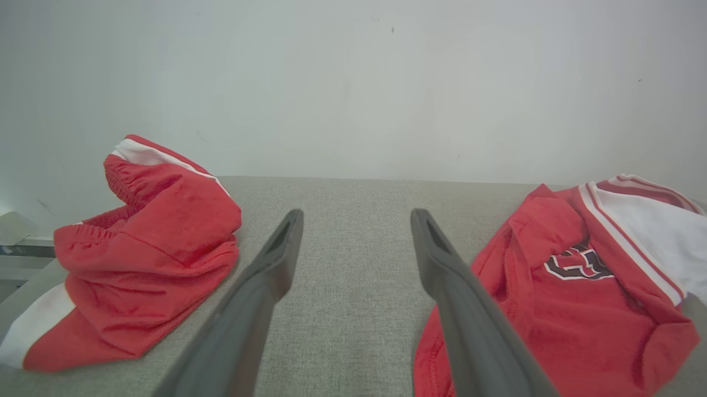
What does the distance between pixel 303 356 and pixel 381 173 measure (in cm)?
50.5

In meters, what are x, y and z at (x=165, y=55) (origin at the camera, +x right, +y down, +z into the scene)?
(-0.380, -0.310, 0.512)

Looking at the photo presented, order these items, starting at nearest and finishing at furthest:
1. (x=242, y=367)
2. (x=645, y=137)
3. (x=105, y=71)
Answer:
(x=242, y=367) < (x=105, y=71) < (x=645, y=137)

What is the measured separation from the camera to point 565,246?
283mm

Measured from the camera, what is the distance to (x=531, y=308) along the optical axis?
0.618ft

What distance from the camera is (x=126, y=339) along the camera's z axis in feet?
0.588

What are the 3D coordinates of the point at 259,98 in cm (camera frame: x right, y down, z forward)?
(-20.3, -23.8, 55.8)

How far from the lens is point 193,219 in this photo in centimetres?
22.4

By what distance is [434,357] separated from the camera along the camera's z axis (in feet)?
0.619

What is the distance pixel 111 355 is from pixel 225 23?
1.849 ft

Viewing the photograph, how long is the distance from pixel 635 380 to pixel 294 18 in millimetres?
661

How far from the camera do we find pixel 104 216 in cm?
26.7

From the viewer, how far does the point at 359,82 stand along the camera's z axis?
0.551 metres

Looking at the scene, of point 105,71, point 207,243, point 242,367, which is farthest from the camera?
point 105,71

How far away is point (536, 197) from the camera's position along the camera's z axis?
1.111 feet

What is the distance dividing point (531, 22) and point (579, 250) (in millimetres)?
486

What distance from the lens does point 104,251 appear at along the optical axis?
194 mm

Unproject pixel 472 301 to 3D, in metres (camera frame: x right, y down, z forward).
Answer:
(0.030, 0.024, 0.069)

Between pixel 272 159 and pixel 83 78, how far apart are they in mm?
421

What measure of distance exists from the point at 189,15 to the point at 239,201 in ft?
1.325

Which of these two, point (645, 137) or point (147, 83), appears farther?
point (645, 137)

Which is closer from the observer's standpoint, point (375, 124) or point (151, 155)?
point (151, 155)

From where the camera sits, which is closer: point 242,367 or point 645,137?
point 242,367
